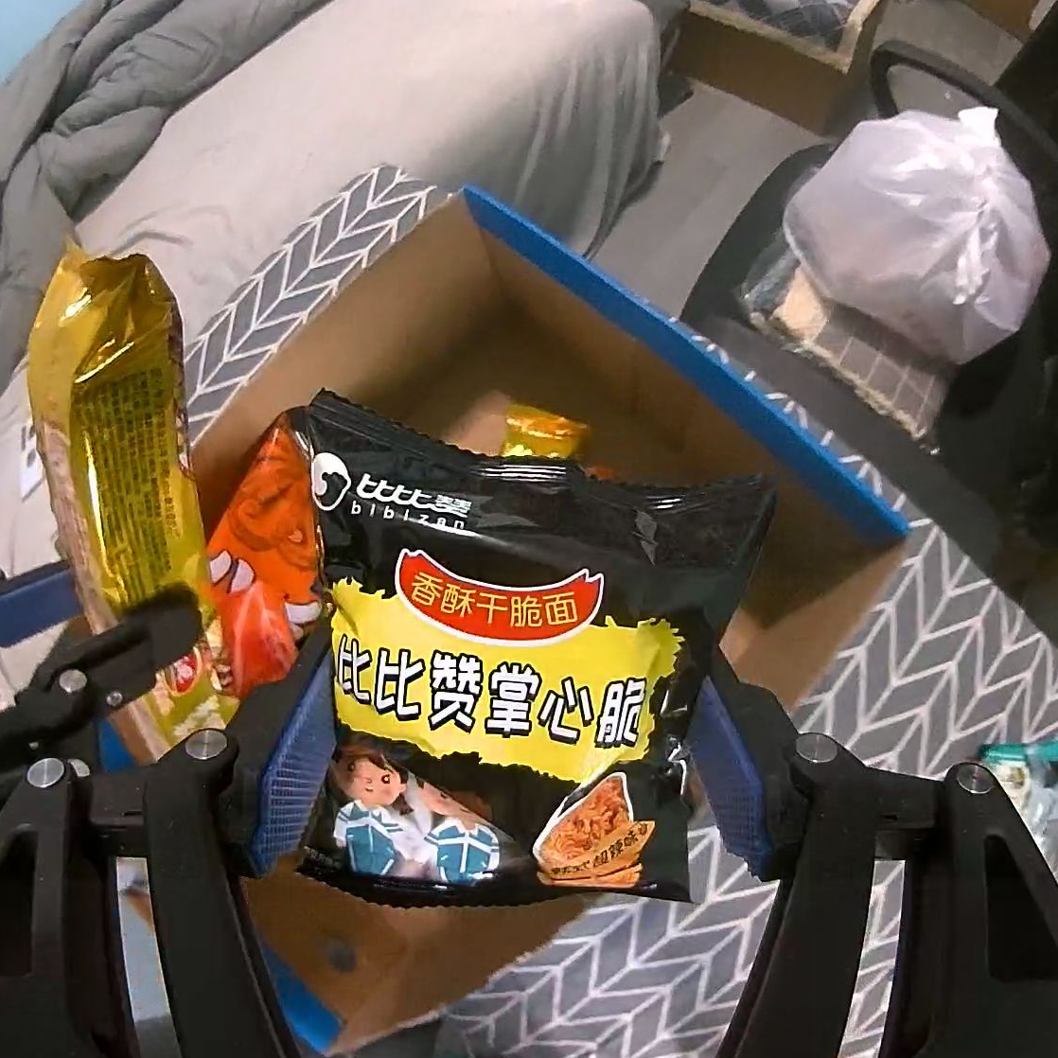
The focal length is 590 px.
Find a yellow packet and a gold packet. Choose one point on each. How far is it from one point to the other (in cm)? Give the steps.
Yellow packet: at (546, 436), depth: about 27.4 cm
Gold packet: at (120, 450), depth: about 11.0 cm
Offset in the image plane: about 10.5 cm
Depth offset = 27.4 - 11.0 = 16.4 cm
Straight-line distance = sqrt(offset in the image plane^2 + depth offset^2) = sqrt(10.5^2 + 16.4^2) = 19.5 cm
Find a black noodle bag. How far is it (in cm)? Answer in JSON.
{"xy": [518, 687], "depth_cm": 9.8}
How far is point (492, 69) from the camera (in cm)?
71.9
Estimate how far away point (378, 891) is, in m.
0.10
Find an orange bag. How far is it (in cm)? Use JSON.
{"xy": [262, 555], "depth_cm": 22.7}
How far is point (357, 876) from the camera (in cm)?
10.1
